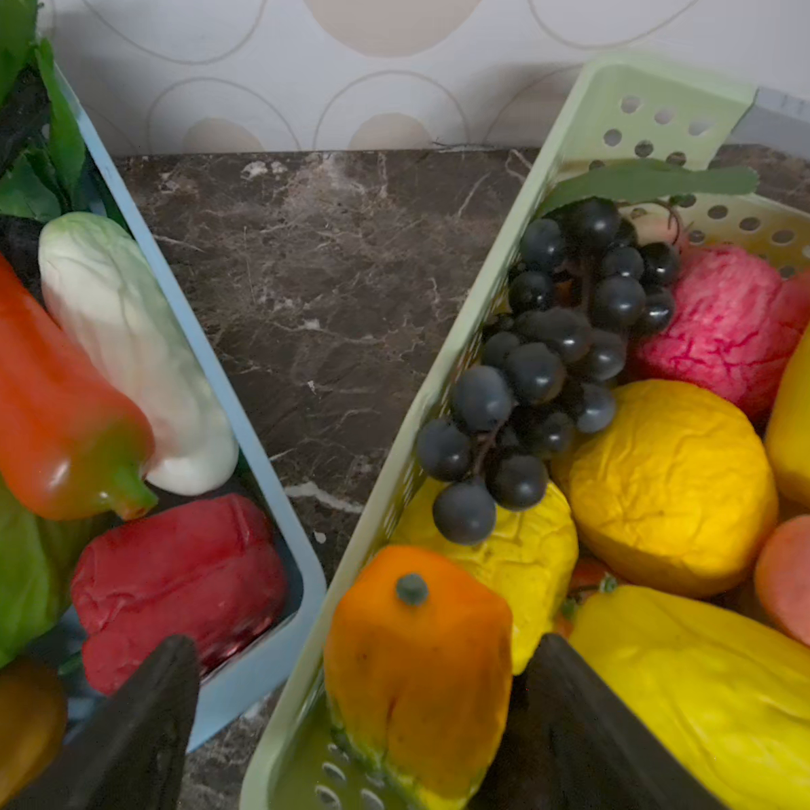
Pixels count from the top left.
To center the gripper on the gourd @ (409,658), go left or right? right
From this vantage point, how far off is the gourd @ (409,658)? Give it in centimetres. about 9.3 cm
